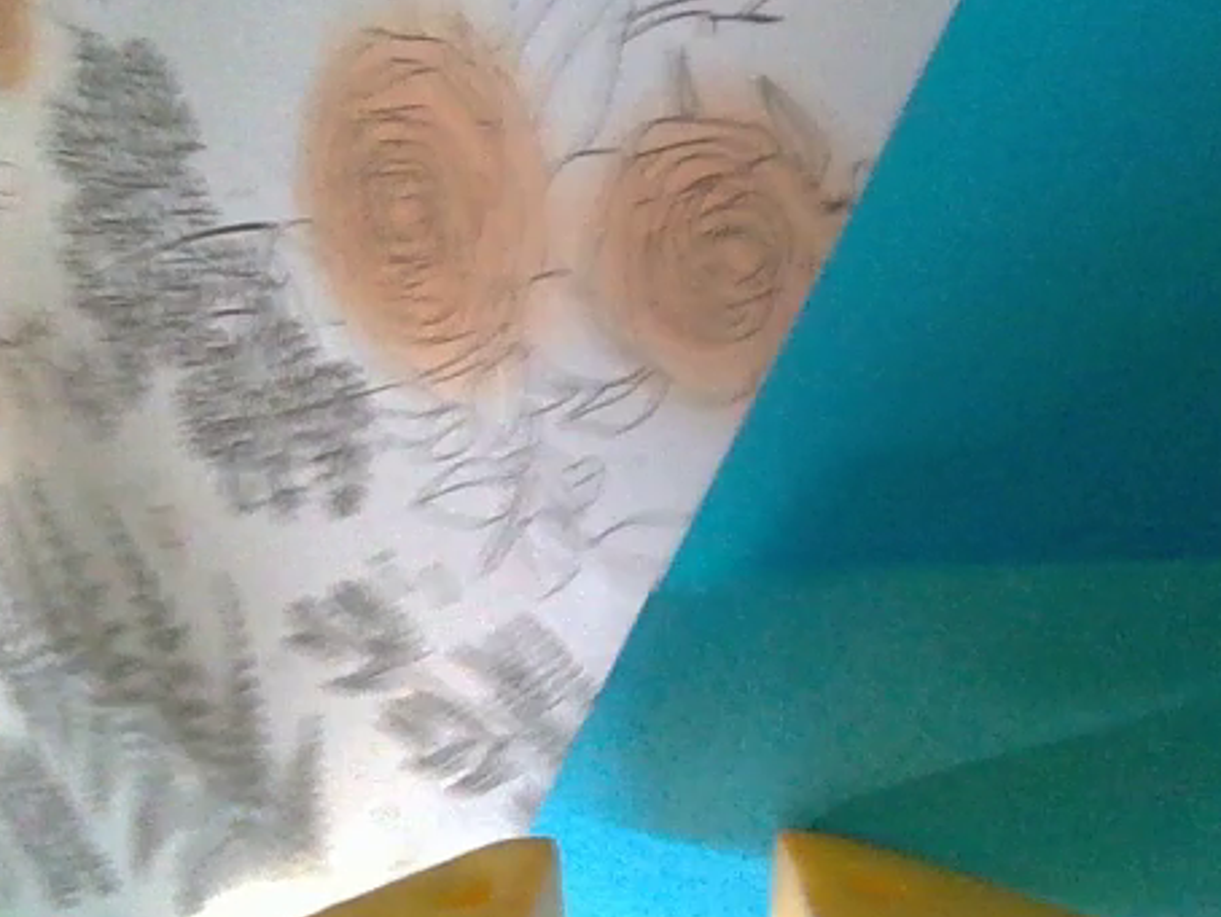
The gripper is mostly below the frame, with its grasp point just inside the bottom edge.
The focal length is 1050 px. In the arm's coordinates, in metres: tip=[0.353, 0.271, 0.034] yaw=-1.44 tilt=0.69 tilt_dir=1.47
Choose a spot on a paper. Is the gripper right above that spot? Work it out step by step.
Paper: pixel (1133, 377)
Where the gripper would land: (783, 786)
Error right in the picture ≈ 0.029 m
Error up in the picture ≈ 0.046 m
Picture right, in the arm's axes = (cos(yaw), sin(yaw)) = (cos(-1.44), sin(-1.44)) = (0.130, -0.991)
Picture up, in the arm's axes = (-sin(yaw), cos(yaw)) = (0.991, 0.130)
Move = error right · picture right + error up · picture up = 0.029 · (0.130, -0.991) + 0.046 · (0.991, 0.130) = (0.049, -0.023) m
New position = tip + move = (0.353, 0.271) + (0.049, -0.023) = (0.402, 0.248) m
Length of the move = √(0.049² + (-0.023)²) = 0.054 m
Lined up (within 0.02 m)? 0.054 ≥ 0.02, so no
